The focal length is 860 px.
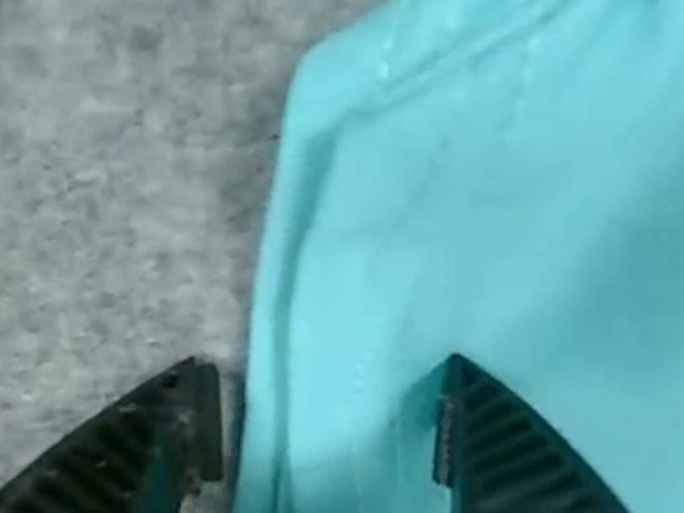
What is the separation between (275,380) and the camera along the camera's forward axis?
0.385 ft

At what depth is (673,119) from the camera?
4.23 inches

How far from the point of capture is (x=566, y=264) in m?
0.12

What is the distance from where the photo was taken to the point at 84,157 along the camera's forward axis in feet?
0.34

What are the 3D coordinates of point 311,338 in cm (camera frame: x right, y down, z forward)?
(-0.4, 1.1, 11.6)

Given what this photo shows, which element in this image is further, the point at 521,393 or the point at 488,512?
the point at 521,393

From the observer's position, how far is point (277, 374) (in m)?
0.12

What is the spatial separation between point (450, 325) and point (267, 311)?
0.081ft

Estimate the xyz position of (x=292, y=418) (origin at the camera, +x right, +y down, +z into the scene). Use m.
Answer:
(-0.007, 0.022, 0.119)

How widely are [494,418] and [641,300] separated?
1.05 inches

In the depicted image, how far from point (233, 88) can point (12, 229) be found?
0.03 metres

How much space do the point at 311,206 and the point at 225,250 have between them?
0.01 meters

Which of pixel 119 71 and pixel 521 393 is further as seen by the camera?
pixel 521 393

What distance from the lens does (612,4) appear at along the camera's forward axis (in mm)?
100

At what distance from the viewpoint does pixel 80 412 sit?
0.12m

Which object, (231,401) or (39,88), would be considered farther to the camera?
(231,401)

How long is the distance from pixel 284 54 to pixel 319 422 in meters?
0.05

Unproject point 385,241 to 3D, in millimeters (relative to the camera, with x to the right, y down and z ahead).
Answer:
(6, -2, 112)

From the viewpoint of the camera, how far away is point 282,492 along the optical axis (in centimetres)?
12.3

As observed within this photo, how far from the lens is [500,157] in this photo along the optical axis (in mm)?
108

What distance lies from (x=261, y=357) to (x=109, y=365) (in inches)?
0.84
